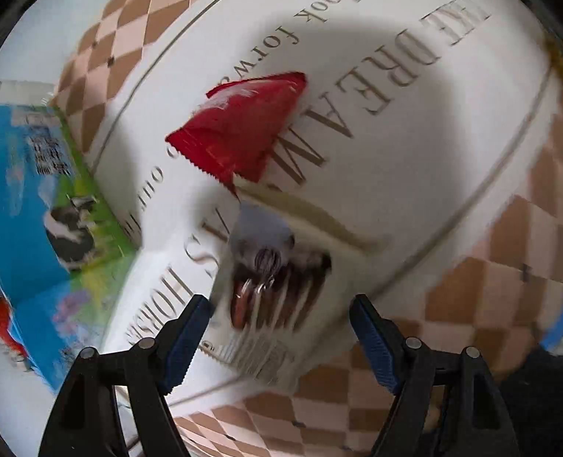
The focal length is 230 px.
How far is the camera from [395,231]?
10.5 cm

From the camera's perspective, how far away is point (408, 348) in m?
0.063

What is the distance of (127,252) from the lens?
13.0 cm

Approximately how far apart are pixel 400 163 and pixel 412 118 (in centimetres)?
2.6

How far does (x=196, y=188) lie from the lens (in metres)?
0.122

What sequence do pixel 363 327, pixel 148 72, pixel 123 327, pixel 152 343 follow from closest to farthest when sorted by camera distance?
pixel 152 343, pixel 363 327, pixel 148 72, pixel 123 327

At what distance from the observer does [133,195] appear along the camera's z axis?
132 millimetres

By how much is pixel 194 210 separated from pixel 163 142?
4.9cm

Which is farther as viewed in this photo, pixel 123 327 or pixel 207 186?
pixel 123 327

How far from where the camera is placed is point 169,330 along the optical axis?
76 mm

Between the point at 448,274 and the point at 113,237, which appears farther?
the point at 113,237

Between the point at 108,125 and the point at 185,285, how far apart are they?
0.466 ft

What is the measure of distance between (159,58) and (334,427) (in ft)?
1.092

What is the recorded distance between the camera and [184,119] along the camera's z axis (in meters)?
0.115

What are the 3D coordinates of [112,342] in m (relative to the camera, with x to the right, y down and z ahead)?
(-0.178, 0.118, 0.167)

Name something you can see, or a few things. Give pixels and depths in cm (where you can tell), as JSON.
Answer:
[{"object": "red packet", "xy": [239, 129]}, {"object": "lettered white cloth", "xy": [405, 169], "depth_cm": 9.8}]

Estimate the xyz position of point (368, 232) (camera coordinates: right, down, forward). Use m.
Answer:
(0.043, 0.002, 0.107)

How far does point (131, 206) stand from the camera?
13.3cm
